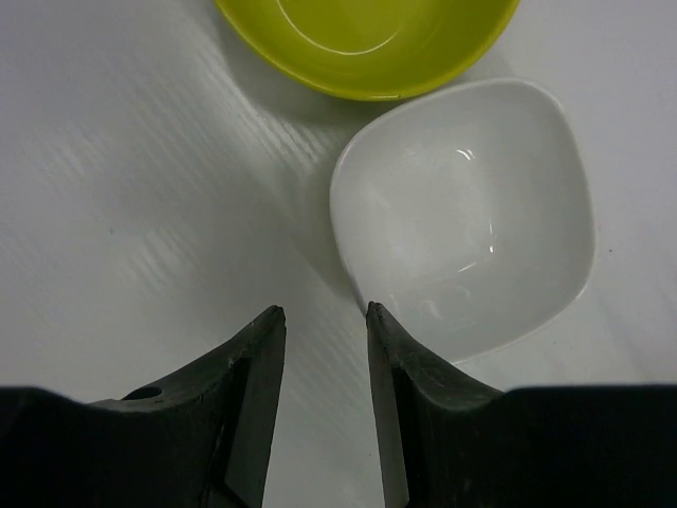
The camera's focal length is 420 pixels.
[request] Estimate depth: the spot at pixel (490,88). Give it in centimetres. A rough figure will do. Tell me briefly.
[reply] Its depth is about 17 centimetres.
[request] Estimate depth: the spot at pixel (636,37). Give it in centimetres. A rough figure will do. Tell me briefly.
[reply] Its depth is about 20 centimetres.
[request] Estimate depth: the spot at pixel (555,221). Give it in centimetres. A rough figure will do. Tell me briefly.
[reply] Its depth is about 18 centimetres.
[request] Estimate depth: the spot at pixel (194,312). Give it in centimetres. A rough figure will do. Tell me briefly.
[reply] Its depth is about 19 centimetres.
